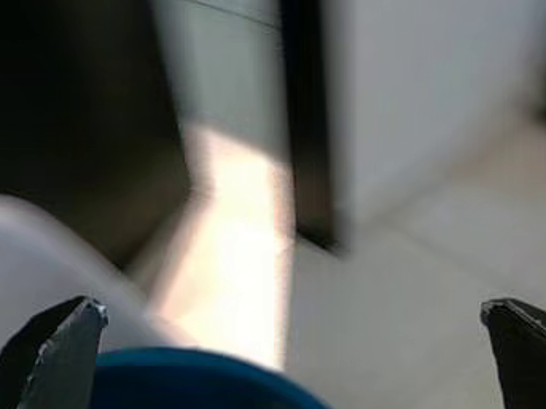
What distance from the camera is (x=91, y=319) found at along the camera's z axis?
0.341 feet

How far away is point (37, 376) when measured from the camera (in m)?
0.080

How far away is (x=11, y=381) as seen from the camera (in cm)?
7.8

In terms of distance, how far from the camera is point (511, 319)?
10.2cm
